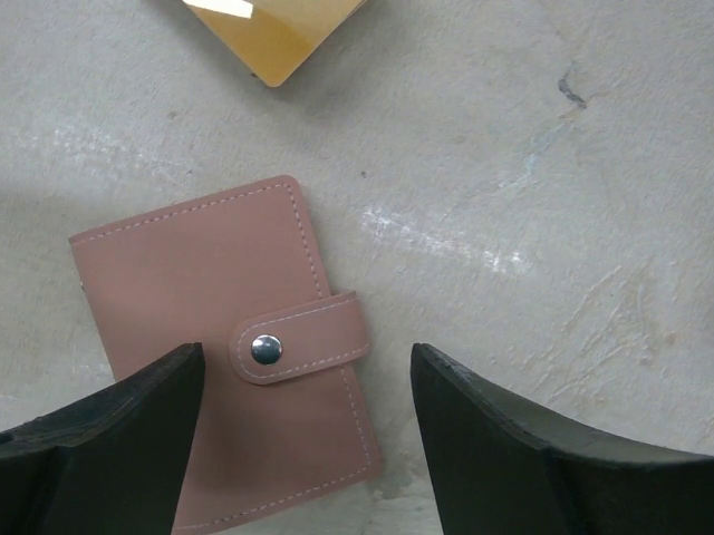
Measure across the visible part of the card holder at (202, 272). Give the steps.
True size ≈ 10.5 cm
Edge pixels: (189, 202), (293, 504)
Size in pixels = √((293 - 189)² + (504 - 202)²) = 319 px
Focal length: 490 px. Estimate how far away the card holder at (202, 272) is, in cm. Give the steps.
Distance = focal length × true size / size in pixels = 490 × 10.5 / 319 = 16.1 cm
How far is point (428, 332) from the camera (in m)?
0.17
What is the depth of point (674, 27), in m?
0.16
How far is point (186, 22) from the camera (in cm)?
16.3
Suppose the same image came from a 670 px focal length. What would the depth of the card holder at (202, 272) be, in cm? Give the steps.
Distance = focal length × true size / size in pixels = 670 × 10.5 / 319 = 22.1 cm
